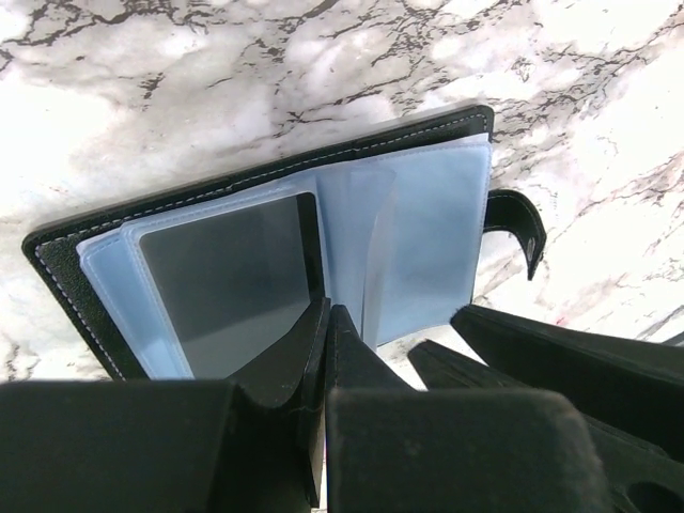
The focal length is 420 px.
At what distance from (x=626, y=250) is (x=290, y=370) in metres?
0.272

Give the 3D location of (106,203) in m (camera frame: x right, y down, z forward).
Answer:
(-0.069, -0.017, 0.120)

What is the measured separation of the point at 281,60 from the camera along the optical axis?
120 mm

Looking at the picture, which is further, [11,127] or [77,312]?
[77,312]

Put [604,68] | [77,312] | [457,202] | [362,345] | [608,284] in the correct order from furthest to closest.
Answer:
[608,284], [604,68], [457,202], [77,312], [362,345]

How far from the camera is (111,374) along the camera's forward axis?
0.144 metres

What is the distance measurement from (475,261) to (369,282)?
0.163ft

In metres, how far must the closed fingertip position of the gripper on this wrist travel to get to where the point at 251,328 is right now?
0.028

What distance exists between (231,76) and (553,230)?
0.182m

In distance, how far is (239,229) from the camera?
13.0 cm

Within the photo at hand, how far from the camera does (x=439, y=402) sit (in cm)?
3.2

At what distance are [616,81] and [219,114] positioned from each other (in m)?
0.173

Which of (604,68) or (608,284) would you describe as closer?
(604,68)

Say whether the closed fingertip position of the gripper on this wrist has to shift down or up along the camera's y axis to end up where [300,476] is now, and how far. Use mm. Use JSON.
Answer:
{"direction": "down", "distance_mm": 17}

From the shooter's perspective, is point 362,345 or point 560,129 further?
point 560,129

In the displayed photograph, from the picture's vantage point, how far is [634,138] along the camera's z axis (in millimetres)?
211

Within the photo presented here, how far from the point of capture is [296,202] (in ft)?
0.439

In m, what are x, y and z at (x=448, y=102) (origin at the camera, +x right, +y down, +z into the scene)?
(0.038, -0.058, 0.152)

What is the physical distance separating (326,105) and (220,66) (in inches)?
1.34

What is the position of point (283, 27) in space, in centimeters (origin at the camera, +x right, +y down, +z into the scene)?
(-1.7, -6.5, 11.5)

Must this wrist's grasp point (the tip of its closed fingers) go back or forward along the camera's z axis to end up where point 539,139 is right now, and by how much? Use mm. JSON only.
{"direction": "forward", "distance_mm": 33}

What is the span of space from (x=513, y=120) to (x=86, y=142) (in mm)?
152

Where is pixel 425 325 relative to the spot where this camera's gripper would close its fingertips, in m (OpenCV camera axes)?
(0.044, 0.011, 0.046)

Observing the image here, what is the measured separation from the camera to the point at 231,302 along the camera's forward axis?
0.143m

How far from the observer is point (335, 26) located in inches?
4.77

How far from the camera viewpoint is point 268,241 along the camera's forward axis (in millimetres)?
136

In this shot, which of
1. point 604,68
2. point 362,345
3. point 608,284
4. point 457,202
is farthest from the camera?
point 608,284
